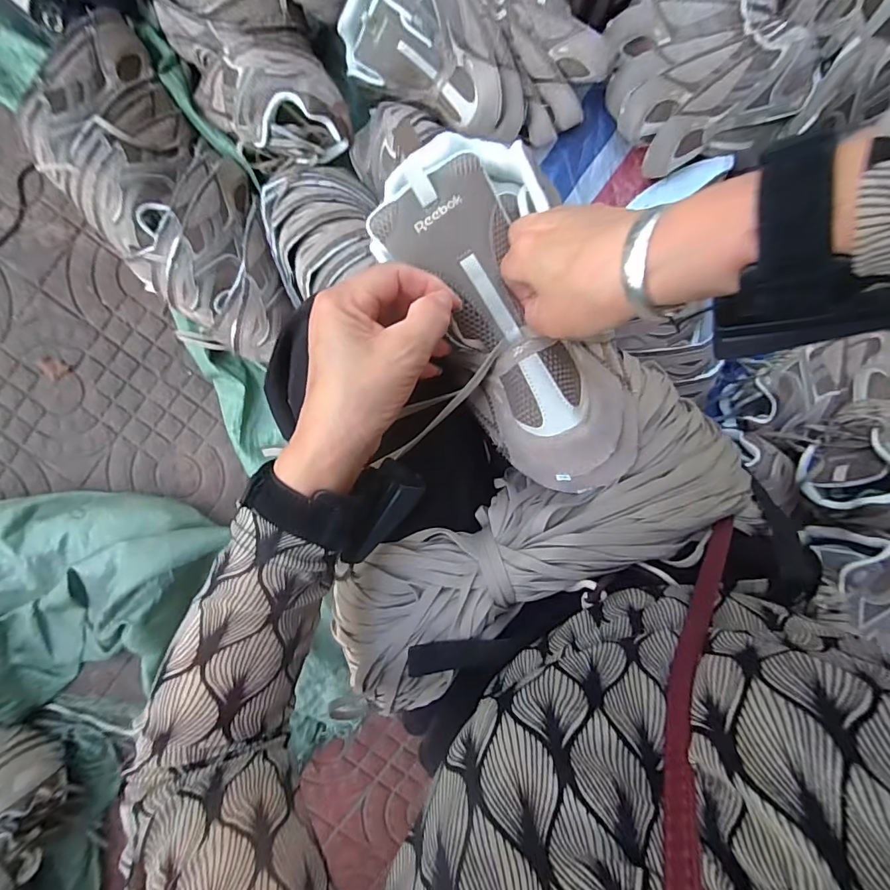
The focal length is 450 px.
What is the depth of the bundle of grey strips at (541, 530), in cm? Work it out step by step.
Opposite edges: (332, 631), (702, 412)
Physical size ≈ 31.8 cm
Apparent size = √((702 - 332)² + (631 - 412)²) = 430 px
Depth = focal length × physical size / apparent size = 450 × 31.8 / 430 = 33.3 cm
